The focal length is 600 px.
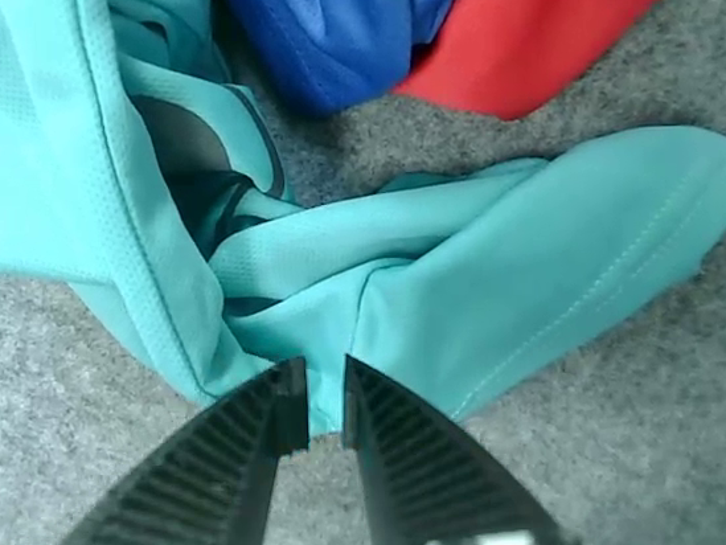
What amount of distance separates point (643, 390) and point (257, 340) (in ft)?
0.391

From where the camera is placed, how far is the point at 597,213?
15.3 cm

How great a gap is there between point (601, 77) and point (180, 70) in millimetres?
120

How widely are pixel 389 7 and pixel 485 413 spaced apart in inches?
4.94

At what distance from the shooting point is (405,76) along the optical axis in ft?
0.467

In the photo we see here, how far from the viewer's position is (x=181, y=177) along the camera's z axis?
148 millimetres

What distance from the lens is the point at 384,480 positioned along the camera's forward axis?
9.4 cm

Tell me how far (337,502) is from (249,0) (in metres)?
0.161

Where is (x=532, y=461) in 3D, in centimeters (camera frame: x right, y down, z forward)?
(5.4, 6.0, 19.2)

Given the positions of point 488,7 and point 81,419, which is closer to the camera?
point 488,7

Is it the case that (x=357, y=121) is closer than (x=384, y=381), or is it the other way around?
(x=384, y=381)

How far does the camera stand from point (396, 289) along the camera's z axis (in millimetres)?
153

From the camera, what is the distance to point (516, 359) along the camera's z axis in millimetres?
171

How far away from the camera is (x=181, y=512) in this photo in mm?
85

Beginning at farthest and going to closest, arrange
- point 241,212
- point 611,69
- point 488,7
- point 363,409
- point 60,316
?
point 60,316
point 611,69
point 241,212
point 488,7
point 363,409

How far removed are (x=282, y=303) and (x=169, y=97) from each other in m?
0.059

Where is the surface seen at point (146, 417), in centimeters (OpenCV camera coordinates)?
(-7.7, 5.2, 21.0)

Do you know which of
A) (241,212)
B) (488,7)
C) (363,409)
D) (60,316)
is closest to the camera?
(363,409)

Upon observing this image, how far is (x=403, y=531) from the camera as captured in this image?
8.2 cm

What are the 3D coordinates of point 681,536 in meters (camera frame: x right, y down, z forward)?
(0.101, 0.084, 0.193)

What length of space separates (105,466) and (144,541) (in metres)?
0.154

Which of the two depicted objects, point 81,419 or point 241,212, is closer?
point 241,212

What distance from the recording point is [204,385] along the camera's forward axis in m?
0.139
